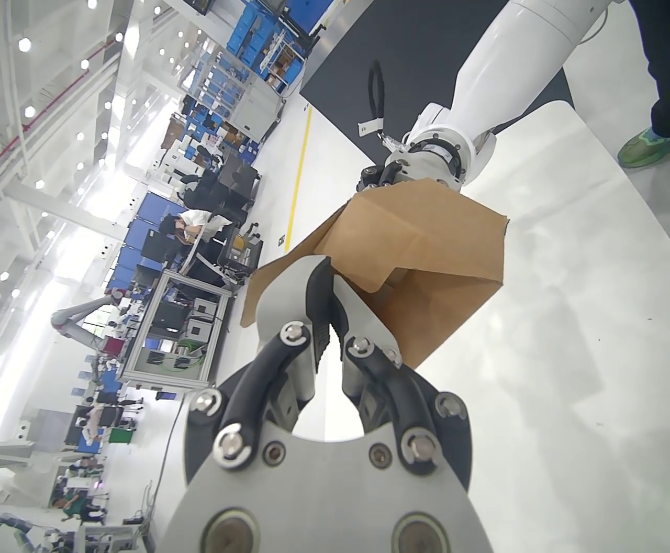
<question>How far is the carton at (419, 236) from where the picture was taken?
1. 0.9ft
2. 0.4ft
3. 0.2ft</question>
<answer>2</answer>
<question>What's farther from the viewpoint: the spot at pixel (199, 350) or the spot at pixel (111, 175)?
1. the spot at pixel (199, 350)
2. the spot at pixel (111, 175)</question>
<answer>2</answer>
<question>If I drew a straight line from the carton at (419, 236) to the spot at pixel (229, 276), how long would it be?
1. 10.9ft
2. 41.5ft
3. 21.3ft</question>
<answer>1</answer>
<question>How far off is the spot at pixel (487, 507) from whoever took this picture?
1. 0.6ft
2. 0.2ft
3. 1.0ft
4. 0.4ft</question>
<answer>3</answer>
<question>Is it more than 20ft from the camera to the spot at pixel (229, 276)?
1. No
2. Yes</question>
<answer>1</answer>
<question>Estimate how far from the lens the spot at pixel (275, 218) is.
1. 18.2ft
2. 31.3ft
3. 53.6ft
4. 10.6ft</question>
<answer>4</answer>
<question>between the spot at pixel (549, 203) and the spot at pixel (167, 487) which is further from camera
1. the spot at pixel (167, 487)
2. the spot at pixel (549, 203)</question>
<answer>1</answer>
